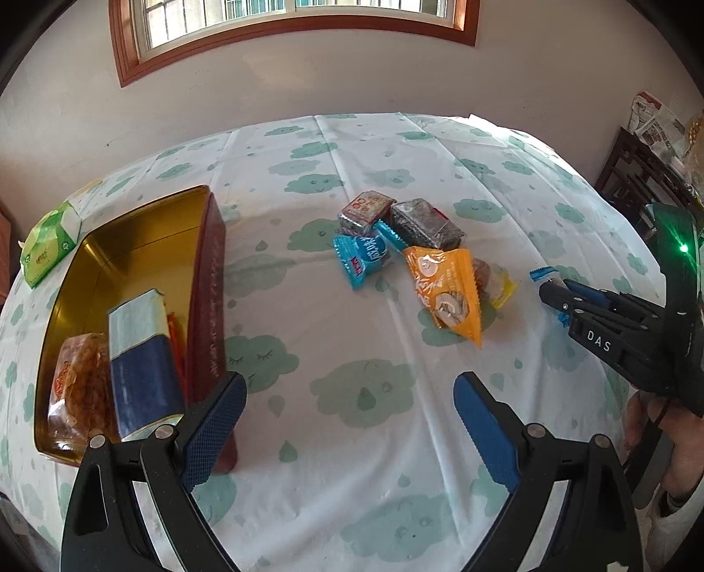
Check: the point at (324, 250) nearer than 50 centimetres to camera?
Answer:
yes
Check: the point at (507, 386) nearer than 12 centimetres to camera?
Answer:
no
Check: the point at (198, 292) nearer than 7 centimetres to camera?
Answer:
no
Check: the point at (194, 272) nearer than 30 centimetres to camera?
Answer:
yes
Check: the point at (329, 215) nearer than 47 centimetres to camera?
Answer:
yes
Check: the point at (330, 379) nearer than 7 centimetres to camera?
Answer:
no
